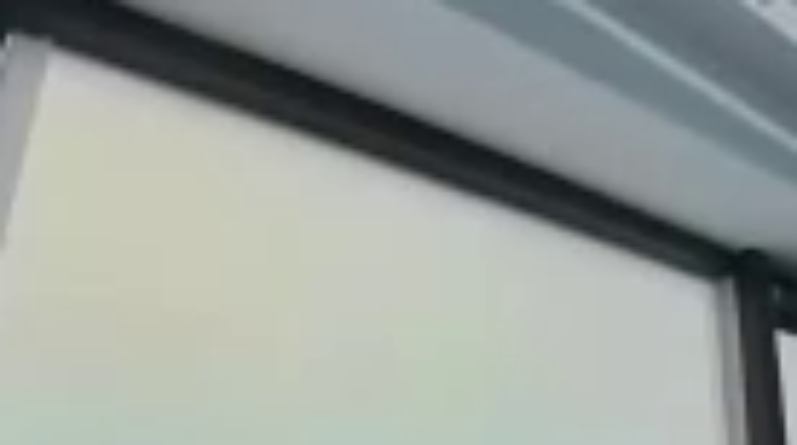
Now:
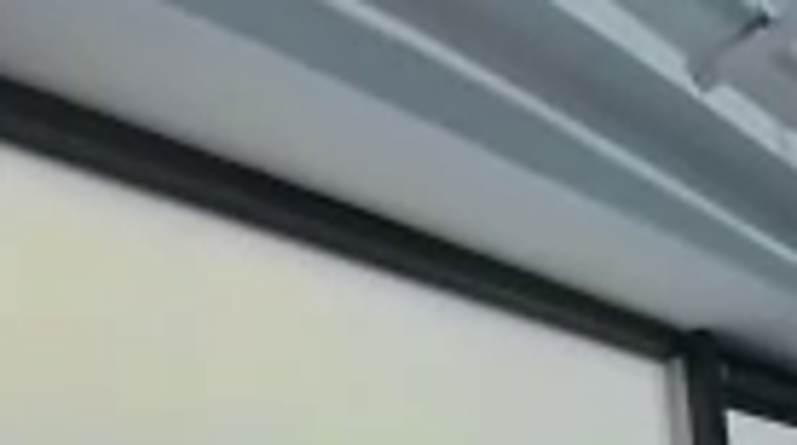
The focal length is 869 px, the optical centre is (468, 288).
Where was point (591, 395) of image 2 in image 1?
[644, 314]
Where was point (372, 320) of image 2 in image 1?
[429, 232]
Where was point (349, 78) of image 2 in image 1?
out of view
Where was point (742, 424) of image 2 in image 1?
[791, 347]
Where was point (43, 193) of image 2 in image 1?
[102, 100]
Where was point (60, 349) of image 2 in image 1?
[122, 255]
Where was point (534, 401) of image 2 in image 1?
[588, 317]
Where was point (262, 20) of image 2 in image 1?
out of view
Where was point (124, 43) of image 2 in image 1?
out of view
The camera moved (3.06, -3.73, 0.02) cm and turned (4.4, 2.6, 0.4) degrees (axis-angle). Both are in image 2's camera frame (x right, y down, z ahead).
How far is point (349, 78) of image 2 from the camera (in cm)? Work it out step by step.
In image 1: out of view, so can't triangulate
Depth by eye ≈ 117.5 cm
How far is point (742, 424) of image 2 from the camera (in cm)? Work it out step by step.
In image 1: (791, 347)
Lens distortion: too large to triangulate
Depth by eye ≈ 211.1 cm
